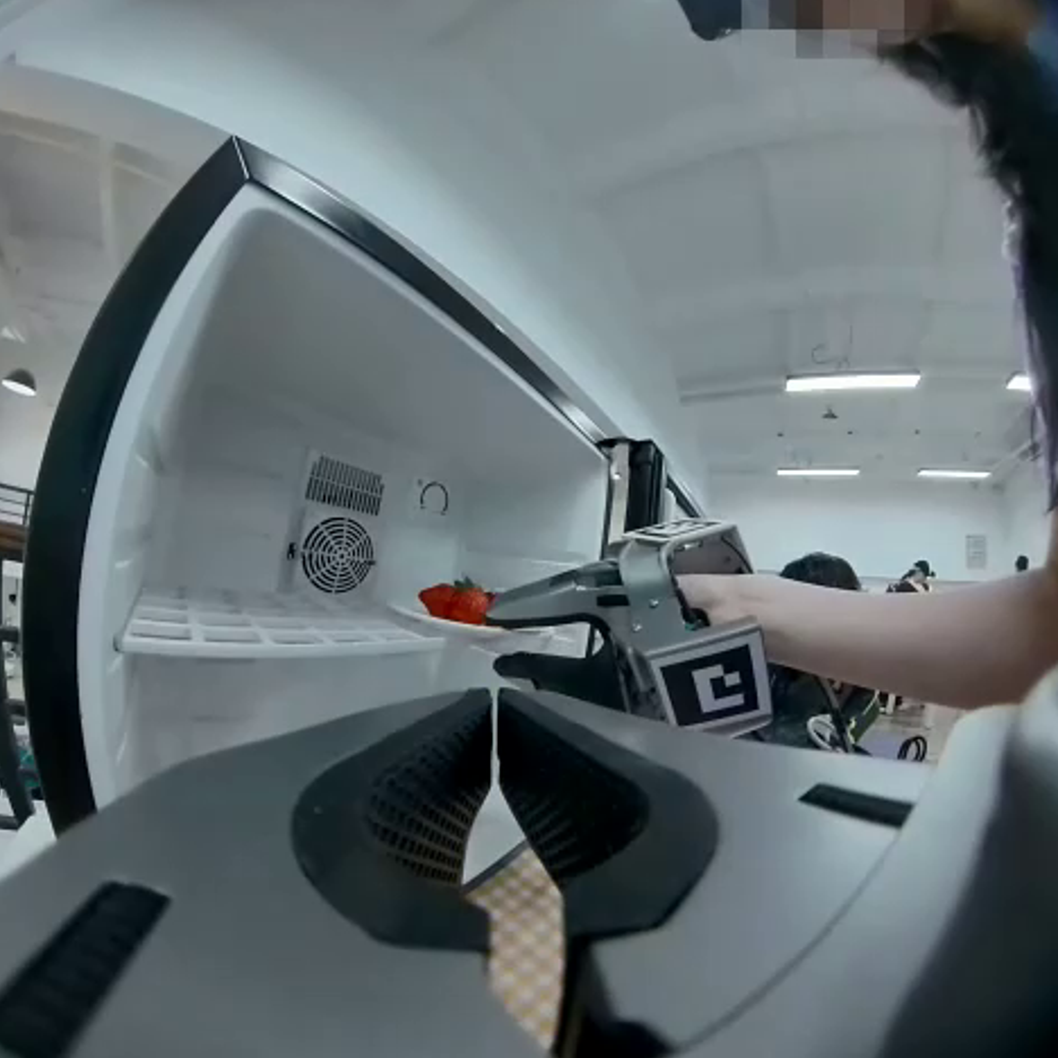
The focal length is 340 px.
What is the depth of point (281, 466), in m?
0.299
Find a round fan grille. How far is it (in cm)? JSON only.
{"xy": [337, 552], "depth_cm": 33.8}
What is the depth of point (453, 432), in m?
0.327
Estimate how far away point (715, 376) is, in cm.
340.9
